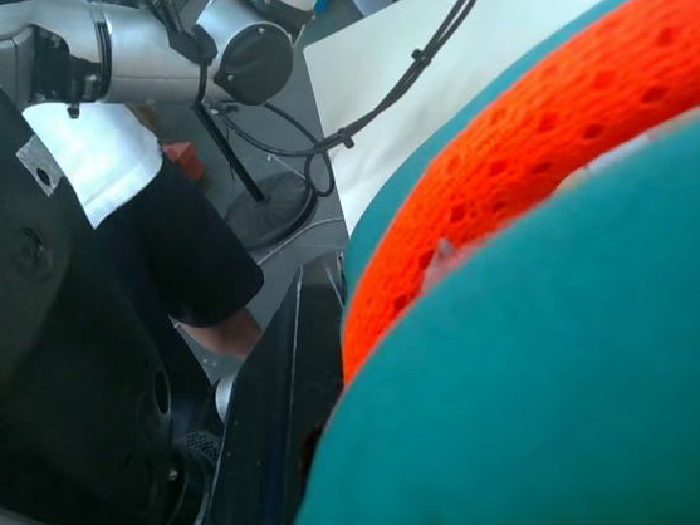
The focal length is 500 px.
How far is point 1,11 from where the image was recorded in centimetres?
24.2

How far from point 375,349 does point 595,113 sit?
3.9 cm

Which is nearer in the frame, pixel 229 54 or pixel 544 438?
pixel 544 438

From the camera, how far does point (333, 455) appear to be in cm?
5.8

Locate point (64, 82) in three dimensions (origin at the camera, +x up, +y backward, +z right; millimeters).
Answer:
(109, -286, -172)

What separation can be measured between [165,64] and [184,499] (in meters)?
0.295

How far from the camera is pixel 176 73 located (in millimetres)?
327

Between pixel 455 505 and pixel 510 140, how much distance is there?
4.5cm

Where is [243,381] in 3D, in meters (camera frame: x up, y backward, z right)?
(-0.018, -0.075, -0.016)

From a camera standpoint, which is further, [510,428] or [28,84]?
[28,84]

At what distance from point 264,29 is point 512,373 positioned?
343 millimetres

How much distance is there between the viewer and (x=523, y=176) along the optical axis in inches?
2.53

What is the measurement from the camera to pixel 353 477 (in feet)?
0.184

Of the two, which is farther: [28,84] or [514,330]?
[28,84]

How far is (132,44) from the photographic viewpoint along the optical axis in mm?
304

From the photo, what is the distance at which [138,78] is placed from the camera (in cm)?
31.5

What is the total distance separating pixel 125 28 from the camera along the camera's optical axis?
300 mm

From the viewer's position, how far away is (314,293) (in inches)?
2.98

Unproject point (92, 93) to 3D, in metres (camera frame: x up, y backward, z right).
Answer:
(0.108, -0.303, -0.164)

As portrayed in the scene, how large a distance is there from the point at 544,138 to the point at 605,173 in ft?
0.040
